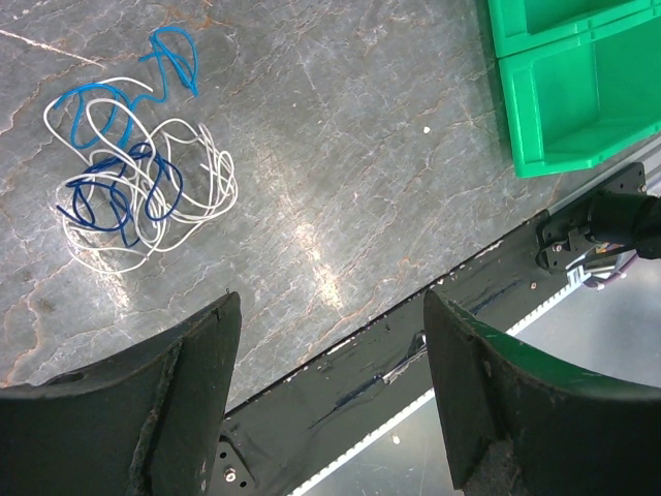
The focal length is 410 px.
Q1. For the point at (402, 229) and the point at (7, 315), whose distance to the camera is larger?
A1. point at (402, 229)

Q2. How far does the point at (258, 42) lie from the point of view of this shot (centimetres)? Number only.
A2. 31.6

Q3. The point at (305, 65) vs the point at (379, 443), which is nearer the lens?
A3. point at (305, 65)

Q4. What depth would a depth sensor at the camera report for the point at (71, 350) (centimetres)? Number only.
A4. 30.3

